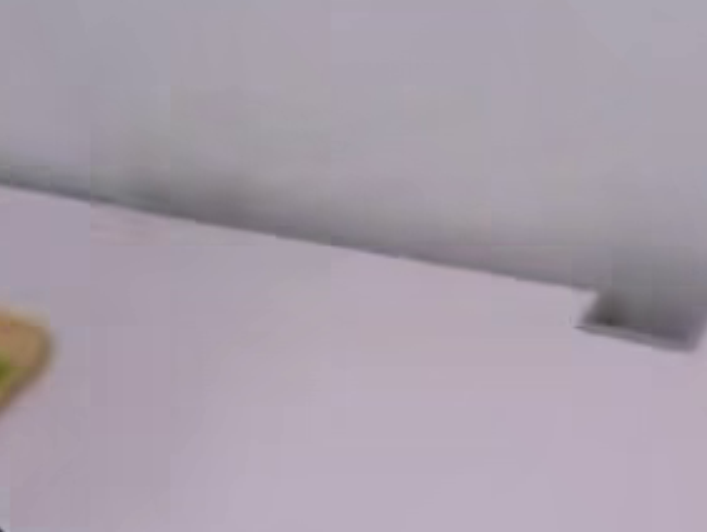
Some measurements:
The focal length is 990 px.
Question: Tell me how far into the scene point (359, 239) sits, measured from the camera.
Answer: Close to 67.3 centimeters.

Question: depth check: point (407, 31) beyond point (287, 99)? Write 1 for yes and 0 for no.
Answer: 0

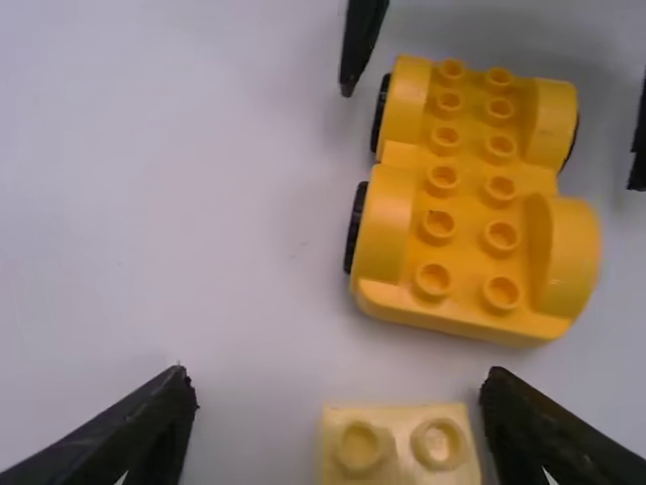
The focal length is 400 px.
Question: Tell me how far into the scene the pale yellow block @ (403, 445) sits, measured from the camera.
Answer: Close to 7.8 centimeters.

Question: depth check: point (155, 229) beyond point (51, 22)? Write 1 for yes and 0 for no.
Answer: 0

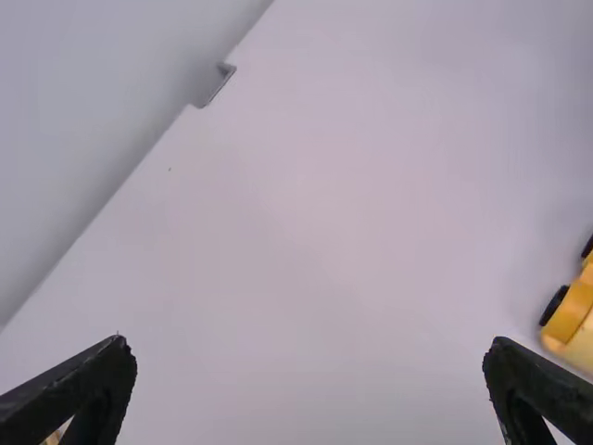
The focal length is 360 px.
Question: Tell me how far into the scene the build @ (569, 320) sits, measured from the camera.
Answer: Close to 18.4 centimeters.

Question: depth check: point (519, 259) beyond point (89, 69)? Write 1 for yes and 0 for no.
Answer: 0

